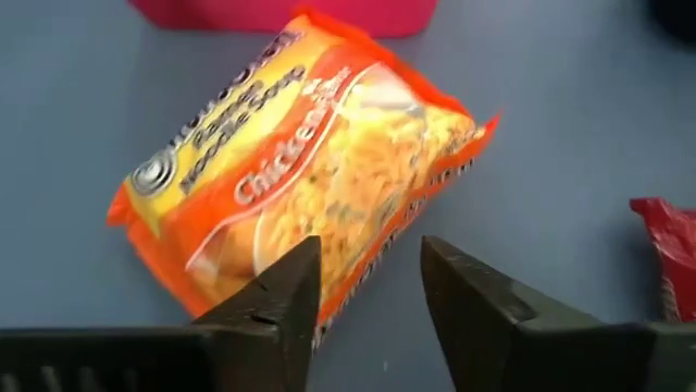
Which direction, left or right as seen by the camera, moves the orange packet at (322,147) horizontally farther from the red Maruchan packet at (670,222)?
Left
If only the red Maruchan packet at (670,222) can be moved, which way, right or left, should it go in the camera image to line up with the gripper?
Left
